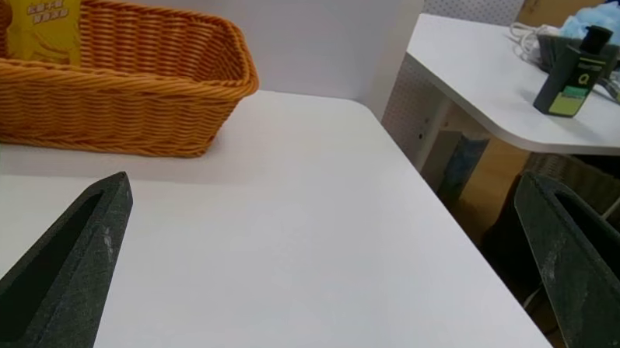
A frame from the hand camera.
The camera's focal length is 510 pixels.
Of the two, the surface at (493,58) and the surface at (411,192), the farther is the surface at (493,58).
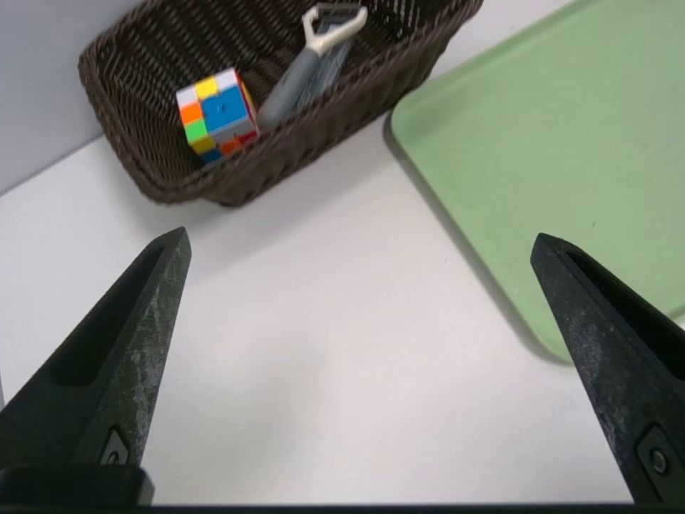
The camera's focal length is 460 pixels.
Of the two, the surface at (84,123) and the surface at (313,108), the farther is the surface at (84,123).
